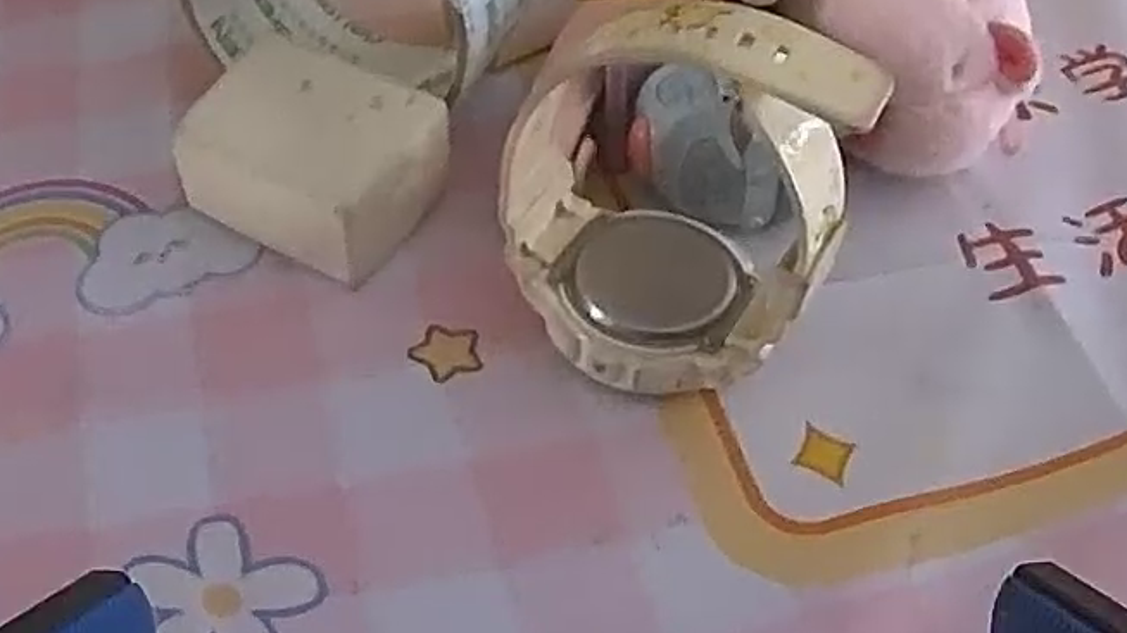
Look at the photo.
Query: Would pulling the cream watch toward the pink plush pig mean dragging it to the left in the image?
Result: No
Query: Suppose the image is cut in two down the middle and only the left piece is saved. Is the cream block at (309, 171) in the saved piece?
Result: Yes
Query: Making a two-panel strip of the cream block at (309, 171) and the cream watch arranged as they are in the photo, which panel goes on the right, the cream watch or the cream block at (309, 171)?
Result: The cream watch
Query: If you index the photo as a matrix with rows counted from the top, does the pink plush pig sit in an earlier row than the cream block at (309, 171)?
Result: Yes
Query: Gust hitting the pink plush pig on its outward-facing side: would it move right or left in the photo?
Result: Left
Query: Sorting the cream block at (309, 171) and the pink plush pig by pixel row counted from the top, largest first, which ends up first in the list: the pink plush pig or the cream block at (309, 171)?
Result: The cream block
